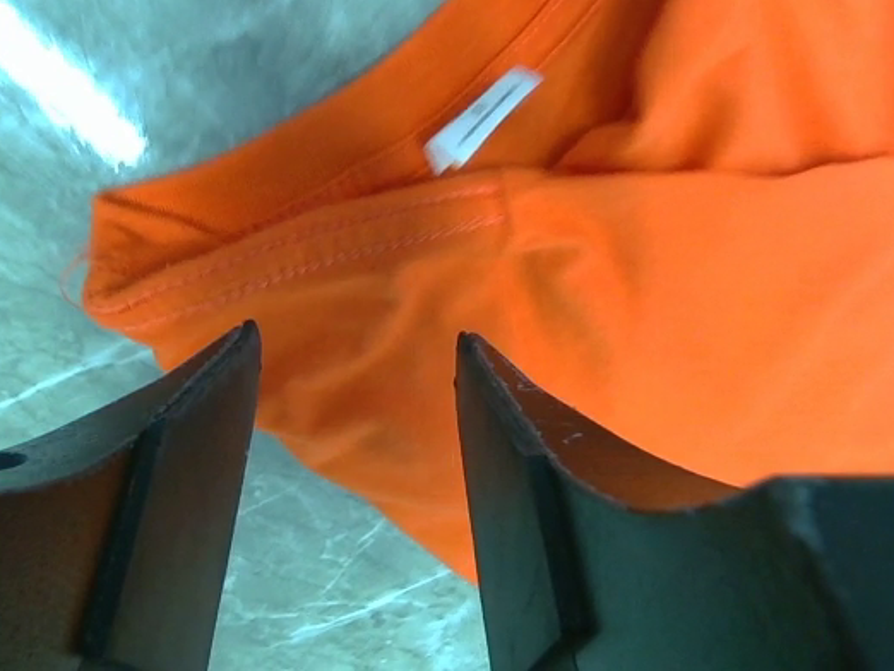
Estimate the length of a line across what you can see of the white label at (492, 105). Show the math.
Actual size ~ 3.3 cm
Edges: (431, 167), (528, 70)
Size in pixels = sqrt((528 - 431)**2 + (167 - 70)**2) = 137 px
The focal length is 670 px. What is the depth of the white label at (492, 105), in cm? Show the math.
Depth = focal length * actual size / size in pixels = 670 * 3.3 / 137 = 16.1 cm
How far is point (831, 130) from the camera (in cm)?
18.7
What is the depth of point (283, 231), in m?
0.167
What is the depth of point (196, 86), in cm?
15.9
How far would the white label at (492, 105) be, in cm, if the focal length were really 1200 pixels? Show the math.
Depth = focal length * actual size / size in pixels = 1200 * 3.3 / 137 = 28.9 cm
